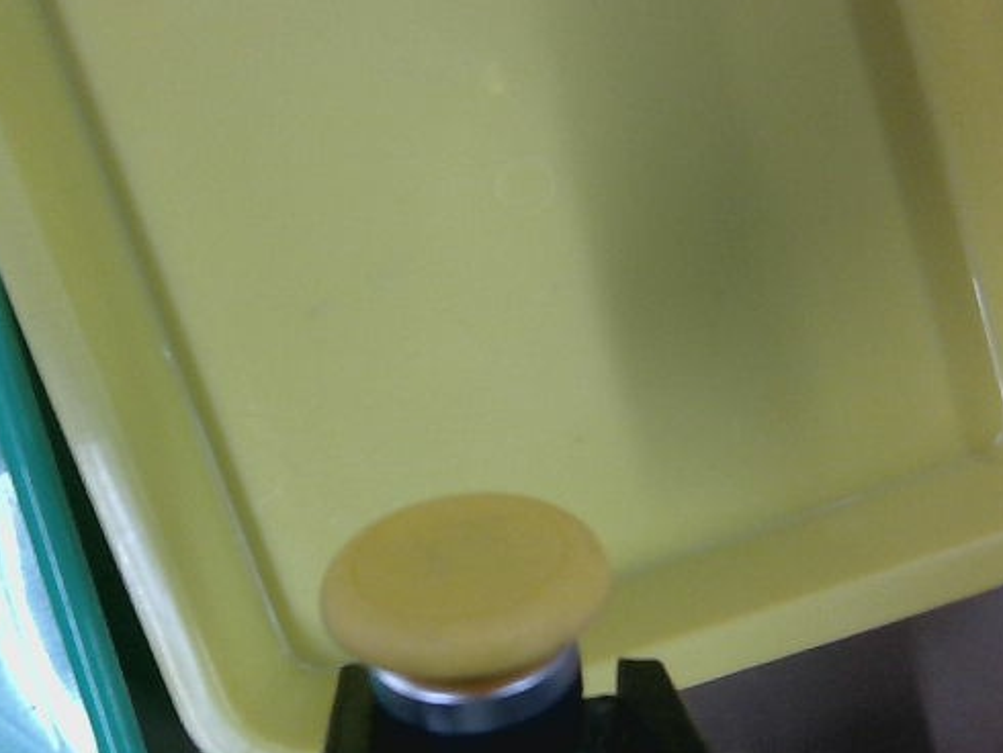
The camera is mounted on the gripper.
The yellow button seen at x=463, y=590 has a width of forty-two millimetres.
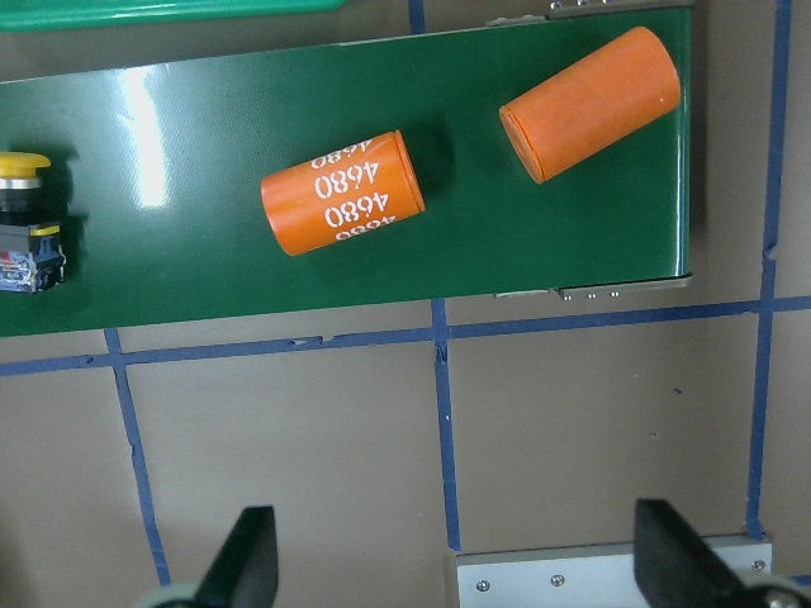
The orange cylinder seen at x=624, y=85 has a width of forty-five millimetres.
